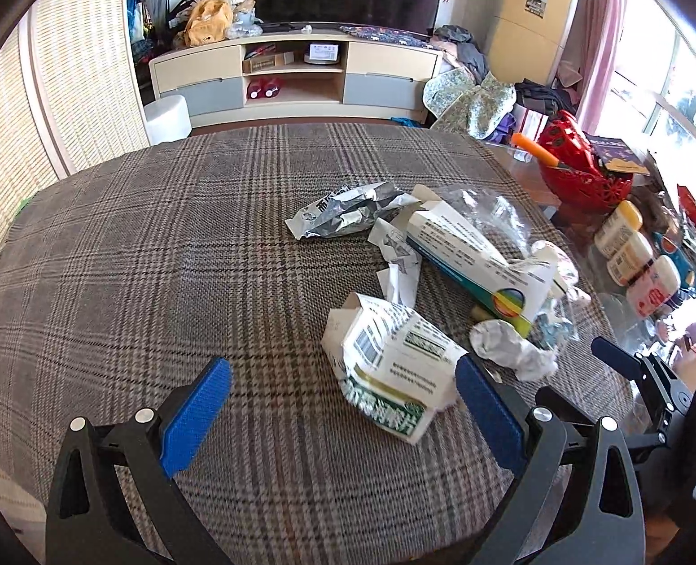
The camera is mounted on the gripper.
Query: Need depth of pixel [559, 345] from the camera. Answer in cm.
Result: 19.0 cm
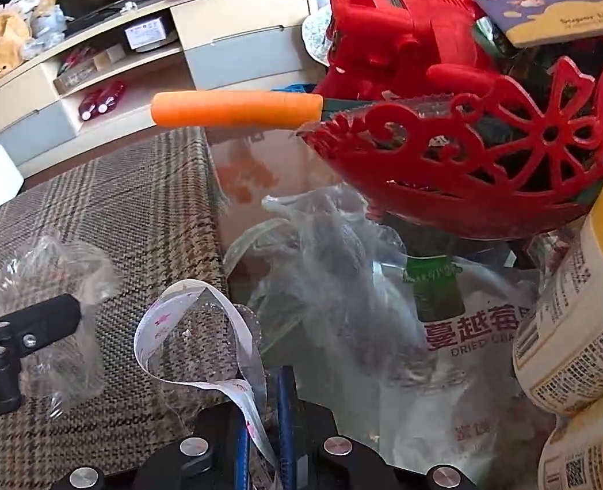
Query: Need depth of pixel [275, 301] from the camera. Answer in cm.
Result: 27.5 cm
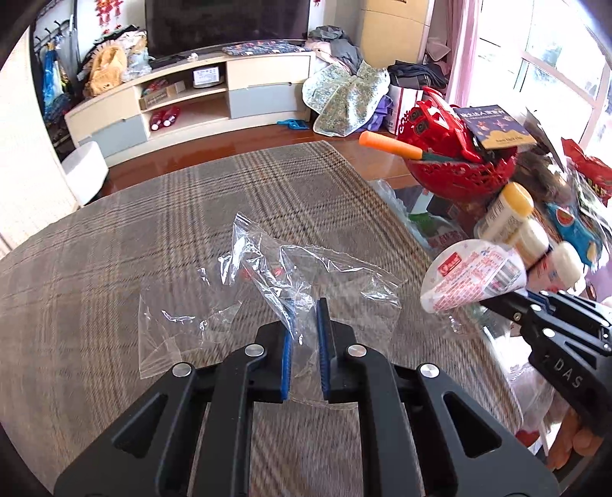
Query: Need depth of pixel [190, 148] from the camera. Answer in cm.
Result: 110.9 cm
